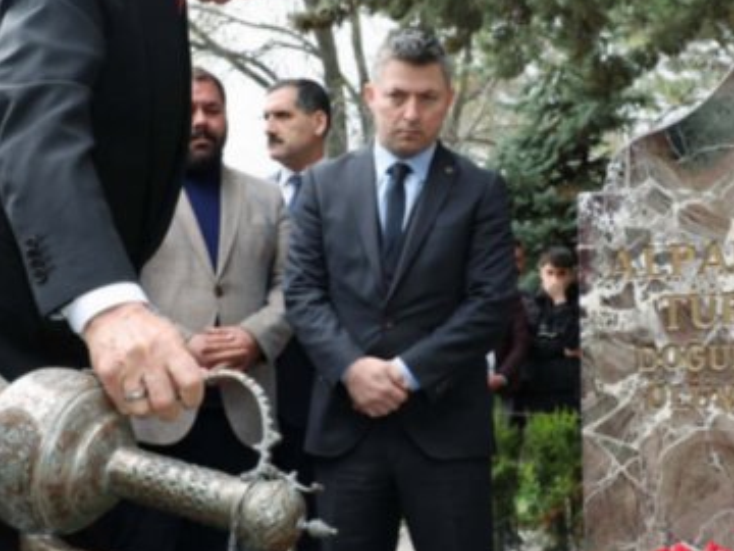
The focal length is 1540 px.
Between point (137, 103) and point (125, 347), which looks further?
point (137, 103)

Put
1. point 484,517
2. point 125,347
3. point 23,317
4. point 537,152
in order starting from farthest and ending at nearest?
1. point 537,152
2. point 484,517
3. point 23,317
4. point 125,347

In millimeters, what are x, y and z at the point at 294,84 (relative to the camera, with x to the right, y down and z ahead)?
(-262, -693, 5640)

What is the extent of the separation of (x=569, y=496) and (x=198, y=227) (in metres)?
4.25

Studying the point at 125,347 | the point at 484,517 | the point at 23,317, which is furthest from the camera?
the point at 484,517

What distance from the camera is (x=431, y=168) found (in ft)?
15.1

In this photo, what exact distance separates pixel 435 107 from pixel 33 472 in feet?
8.66

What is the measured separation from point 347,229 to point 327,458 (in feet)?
2.23

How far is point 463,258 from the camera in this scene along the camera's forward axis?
14.8ft

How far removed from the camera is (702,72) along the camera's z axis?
1976cm

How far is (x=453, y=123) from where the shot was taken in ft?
73.5

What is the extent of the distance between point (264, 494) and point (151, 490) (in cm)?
18

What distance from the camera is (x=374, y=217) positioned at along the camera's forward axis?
4548mm

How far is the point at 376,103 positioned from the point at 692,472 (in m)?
1.42

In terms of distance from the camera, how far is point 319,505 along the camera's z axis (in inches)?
181

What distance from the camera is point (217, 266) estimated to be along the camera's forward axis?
488 cm

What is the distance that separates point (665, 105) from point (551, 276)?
1099 centimetres

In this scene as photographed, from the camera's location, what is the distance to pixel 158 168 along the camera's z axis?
8.20ft

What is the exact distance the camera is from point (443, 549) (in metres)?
4.26

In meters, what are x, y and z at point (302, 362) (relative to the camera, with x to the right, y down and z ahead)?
(-0.22, 0.29, 5.20)

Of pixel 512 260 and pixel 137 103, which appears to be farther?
pixel 512 260

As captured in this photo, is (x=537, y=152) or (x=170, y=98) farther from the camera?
(x=537, y=152)

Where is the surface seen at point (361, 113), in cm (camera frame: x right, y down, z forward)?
(-7, -226, 2162)
